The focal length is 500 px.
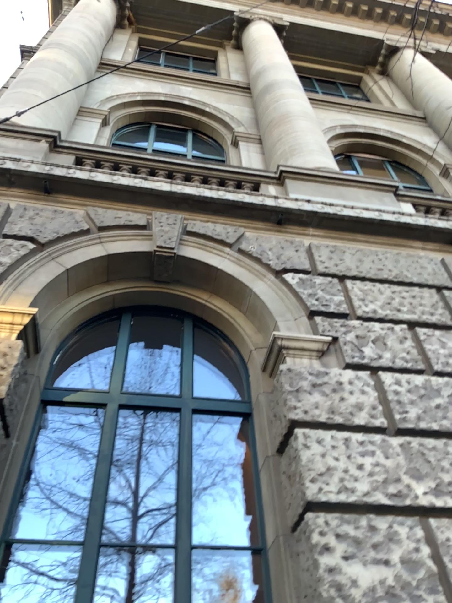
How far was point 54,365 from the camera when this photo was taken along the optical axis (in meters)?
4.04

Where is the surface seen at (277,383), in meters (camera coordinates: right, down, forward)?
(0.36, 0.60, 3.39)

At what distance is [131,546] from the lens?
2.94 meters

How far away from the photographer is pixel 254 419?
358 cm

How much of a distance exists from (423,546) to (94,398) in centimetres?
232

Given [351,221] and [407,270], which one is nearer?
[407,270]

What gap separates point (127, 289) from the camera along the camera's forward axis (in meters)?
4.20

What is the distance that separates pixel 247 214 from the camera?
15.5 feet

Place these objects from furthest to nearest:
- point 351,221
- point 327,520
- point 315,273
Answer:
1. point 351,221
2. point 315,273
3. point 327,520

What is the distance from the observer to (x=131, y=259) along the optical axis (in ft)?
13.9

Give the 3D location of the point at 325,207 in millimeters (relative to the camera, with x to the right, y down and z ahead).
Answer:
(953, -844, 4738)

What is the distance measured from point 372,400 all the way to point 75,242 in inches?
99.8

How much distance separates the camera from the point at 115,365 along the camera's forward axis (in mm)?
3814

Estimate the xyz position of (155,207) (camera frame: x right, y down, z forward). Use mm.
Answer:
(-634, -806, 4527)

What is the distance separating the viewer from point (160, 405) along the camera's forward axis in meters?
3.65

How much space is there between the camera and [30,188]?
14.5 feet

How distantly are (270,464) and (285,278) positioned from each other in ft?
5.02

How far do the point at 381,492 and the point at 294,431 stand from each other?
583 mm

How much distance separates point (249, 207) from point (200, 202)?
0.48 metres

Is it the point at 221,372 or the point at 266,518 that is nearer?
the point at 266,518

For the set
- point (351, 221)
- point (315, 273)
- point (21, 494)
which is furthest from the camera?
point (351, 221)

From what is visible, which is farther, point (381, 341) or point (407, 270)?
point (407, 270)

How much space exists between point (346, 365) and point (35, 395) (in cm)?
207
